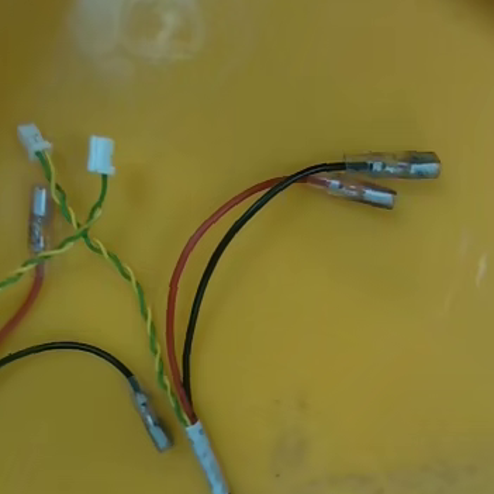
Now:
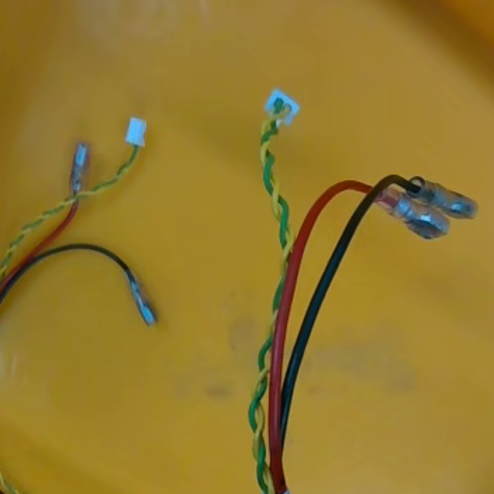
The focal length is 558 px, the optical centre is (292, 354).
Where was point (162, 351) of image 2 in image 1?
[179, 483]
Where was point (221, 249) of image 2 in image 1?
[263, 345]
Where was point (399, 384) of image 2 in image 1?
out of view
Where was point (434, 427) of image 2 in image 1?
out of view
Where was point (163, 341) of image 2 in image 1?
[181, 470]
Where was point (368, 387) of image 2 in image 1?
out of view
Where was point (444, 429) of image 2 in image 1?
out of view
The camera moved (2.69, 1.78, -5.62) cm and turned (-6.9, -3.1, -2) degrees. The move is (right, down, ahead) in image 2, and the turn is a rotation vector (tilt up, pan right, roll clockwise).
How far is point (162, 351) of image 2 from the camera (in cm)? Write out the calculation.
Match in image 1: (179, 483)
Lens distortion: small
Corrected for the turn = (179, 483) rotated by (6.9, 3.1, 2) degrees = (209, 410)
Shift in y = 410 - 351 = 59 px
Pixels from centre = 410 - 354 = 56 px
Depth = (focal length × move down - pixels from centre × move ahead) / shift = (558 × 1.78 - 56 × (-5.62)) / 59 = (993.24 - (-314.72)) / 59 = 1307.96 / 59 = 22.2 cm
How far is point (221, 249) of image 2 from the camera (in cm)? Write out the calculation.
Match in image 1: (263, 345)
Lens distortion: small
Corrected for the turn = (263, 345) rotated by (6.9, 3.1, 2) degrees = (295, 277)
Shift in x = 295 - 221 = 74 px
Pixels from centre = 295 - 292 = 3 px
Depth = (focal length × move right - pixels from centre × move ahead) / shift = (558 × 2.69 - 3 × (-5.62)) / 74 = (1501.02 - (-16.86)) / 74 = 1517.88 / 74 = 20.5 cm
